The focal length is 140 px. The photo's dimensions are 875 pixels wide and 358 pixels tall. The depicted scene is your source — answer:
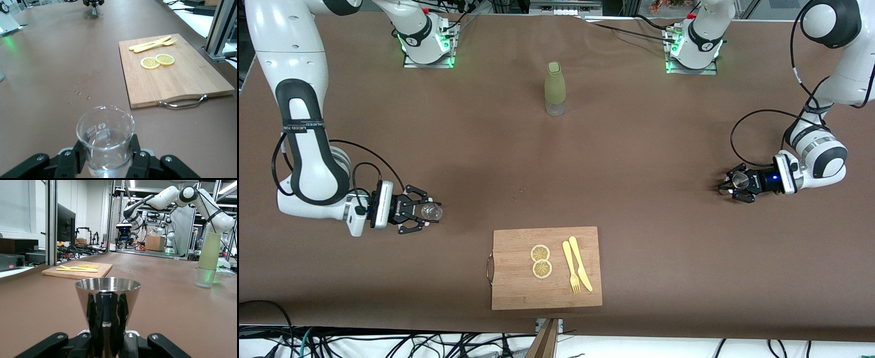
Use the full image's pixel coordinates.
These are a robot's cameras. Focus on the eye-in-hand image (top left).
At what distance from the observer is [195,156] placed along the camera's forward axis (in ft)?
0.787

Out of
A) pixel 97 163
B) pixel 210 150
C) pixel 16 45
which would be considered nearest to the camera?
pixel 97 163

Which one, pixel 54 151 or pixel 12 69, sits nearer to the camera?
pixel 54 151

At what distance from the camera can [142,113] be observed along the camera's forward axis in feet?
1.045

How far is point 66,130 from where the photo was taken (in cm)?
30.7

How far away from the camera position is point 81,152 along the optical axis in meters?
0.126

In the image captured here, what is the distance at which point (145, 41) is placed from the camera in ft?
1.734

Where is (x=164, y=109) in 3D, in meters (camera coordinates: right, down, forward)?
(0.100, 0.043, 0.318)

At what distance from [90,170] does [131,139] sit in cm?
5.1

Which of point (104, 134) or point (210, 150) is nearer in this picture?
point (104, 134)

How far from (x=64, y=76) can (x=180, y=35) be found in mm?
442

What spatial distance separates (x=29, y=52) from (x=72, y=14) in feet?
1.756

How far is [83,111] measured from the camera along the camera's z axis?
0.342m

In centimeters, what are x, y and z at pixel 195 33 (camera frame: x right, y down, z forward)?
(30.2, -22.4, 56.7)

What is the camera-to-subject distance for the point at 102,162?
0.136 metres

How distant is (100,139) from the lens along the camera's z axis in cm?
17.3

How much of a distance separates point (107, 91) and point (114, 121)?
200 mm
